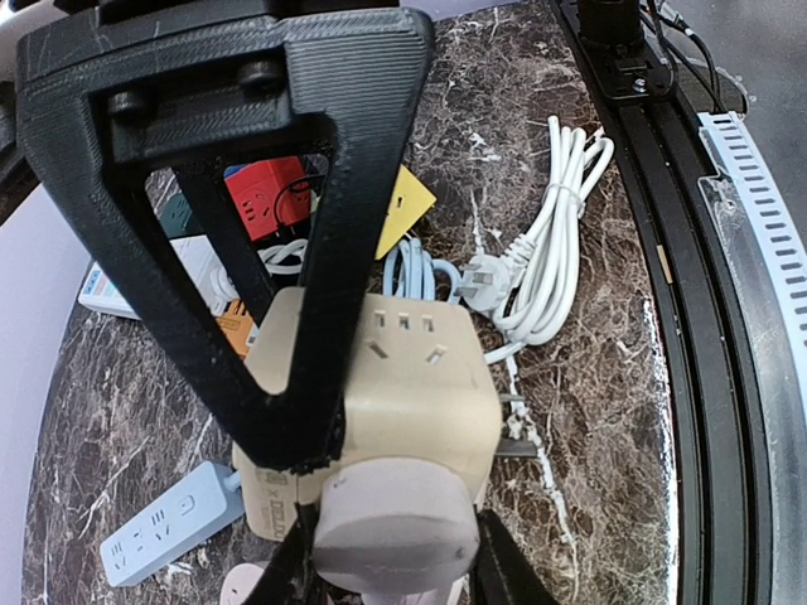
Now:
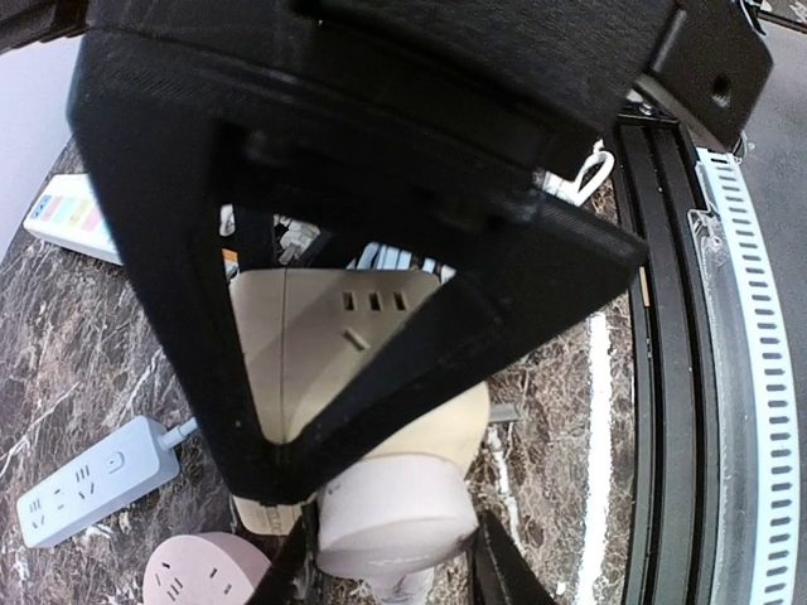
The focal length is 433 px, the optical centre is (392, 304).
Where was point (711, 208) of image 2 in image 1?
[721, 172]
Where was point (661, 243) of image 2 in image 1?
[675, 218]
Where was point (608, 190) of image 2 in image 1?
[615, 176]
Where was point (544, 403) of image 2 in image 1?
[578, 396]
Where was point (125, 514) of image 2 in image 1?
[202, 550]
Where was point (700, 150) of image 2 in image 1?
[702, 115]
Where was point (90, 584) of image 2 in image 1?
out of view
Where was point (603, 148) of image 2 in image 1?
[604, 134]
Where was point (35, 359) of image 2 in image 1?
[107, 421]
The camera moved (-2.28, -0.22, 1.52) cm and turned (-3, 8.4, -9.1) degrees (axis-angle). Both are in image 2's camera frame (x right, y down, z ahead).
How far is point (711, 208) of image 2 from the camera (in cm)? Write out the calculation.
Same point in image 1: (721, 172)
Lens distortion: too large to triangulate
Estimated depth ≈ 26.4 cm
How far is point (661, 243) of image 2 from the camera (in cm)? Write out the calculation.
Same point in image 1: (675, 218)
Lens distortion: too large to triangulate
Estimated depth ≈ 26.3 cm
